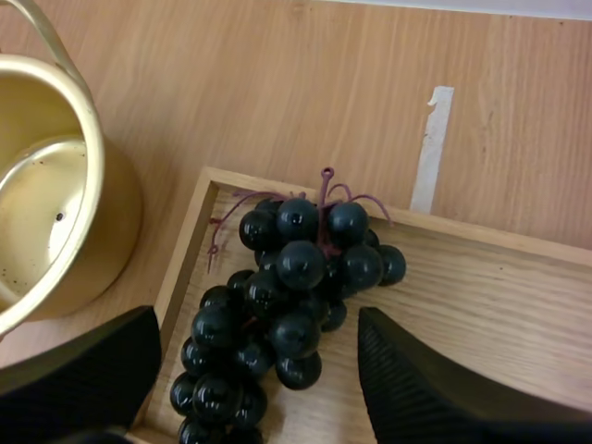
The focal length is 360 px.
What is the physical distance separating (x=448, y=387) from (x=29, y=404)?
0.247ft

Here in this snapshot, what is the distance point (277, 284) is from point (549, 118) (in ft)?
0.624

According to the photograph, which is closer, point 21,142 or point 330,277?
point 330,277

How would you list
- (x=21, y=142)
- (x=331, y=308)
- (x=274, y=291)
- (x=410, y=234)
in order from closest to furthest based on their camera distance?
(x=274, y=291) → (x=331, y=308) → (x=410, y=234) → (x=21, y=142)

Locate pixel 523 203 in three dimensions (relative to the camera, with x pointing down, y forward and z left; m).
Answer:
(-0.012, 0.203, -0.128)

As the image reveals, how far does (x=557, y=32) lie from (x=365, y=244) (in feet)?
0.623

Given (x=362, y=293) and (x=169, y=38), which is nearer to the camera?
(x=362, y=293)

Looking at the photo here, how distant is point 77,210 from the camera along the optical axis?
0.826ft

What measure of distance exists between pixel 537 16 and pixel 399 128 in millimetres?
115

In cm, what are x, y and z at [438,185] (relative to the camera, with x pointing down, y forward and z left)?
(-2.4, 21.3, -8.4)

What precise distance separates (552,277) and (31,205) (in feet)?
1.103

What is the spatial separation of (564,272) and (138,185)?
0.850ft

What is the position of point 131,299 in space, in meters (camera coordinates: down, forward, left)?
(0.048, 0.230, 0.108)

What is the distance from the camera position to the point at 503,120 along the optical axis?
216 millimetres

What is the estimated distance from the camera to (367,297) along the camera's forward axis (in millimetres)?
198

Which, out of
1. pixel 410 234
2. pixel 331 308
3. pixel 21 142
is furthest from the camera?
pixel 21 142

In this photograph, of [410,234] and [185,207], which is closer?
[410,234]

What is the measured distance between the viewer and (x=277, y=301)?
0.155 meters

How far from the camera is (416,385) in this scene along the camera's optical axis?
7.1 centimetres

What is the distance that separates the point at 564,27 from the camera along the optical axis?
0.732 ft

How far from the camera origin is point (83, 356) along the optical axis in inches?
3.06

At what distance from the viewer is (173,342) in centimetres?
21.0

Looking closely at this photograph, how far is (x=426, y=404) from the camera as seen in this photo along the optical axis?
0.218 ft
